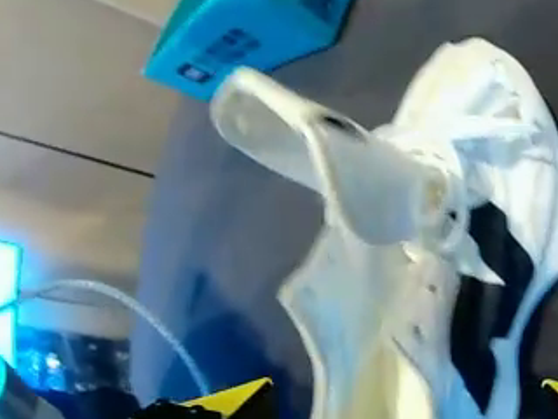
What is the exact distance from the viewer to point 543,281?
0.491 feet

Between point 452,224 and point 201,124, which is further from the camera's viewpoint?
point 201,124

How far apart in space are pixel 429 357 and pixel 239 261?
0.337 metres

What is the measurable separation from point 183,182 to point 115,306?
1.458m

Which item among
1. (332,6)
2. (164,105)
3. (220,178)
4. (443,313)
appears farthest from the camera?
(164,105)

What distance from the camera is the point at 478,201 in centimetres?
14.5

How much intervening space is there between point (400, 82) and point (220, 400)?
0.926 feet

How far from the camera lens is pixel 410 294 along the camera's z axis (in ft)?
0.391

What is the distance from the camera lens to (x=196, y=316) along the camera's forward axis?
1.696 feet

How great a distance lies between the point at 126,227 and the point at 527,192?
75.04 inches

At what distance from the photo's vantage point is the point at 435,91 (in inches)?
7.03

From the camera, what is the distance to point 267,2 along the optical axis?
34.3 cm

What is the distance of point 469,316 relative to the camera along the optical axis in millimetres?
131

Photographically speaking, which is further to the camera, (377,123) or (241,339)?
(241,339)

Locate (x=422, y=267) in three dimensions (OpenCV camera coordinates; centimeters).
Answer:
(5.1, 2.1, 12.3)

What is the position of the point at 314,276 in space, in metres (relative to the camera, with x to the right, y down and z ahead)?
(0.016, 0.030, 0.161)

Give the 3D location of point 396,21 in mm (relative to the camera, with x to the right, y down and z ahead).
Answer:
(101, -190, 320)

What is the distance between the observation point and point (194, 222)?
1.909 ft

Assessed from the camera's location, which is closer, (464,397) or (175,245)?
(464,397)

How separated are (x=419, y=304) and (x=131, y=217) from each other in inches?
74.20

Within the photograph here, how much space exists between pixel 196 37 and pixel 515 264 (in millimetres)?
456

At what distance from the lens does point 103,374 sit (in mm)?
1810

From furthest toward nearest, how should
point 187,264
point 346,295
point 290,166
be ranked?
point 187,264
point 346,295
point 290,166
